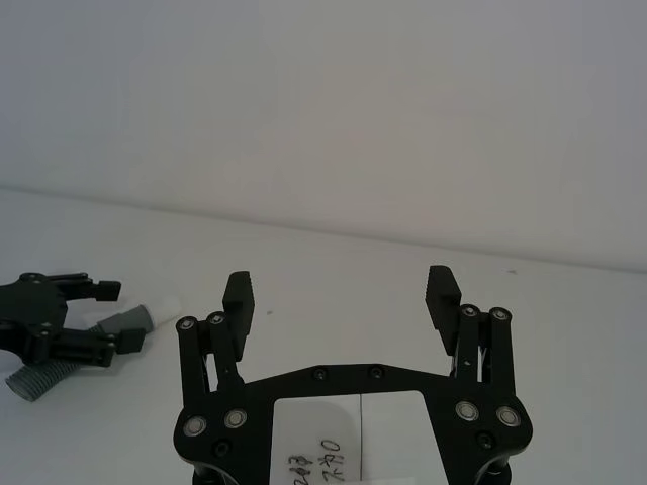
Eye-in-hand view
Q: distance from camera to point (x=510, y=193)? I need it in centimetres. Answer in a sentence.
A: Point (x=510, y=193) is at a depth of 41.1cm.
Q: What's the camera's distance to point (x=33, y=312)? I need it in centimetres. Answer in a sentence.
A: Relative to the camera, point (x=33, y=312) sits at a depth of 26.2cm.
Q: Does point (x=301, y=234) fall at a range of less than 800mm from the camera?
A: yes
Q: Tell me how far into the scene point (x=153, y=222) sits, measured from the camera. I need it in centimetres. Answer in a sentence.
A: From where the picture was taken, point (x=153, y=222) is about 47.6cm away.
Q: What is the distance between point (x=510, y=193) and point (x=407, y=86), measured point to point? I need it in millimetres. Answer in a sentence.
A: The distance from point (x=510, y=193) to point (x=407, y=86) is 154mm.
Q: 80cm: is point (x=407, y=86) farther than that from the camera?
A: no
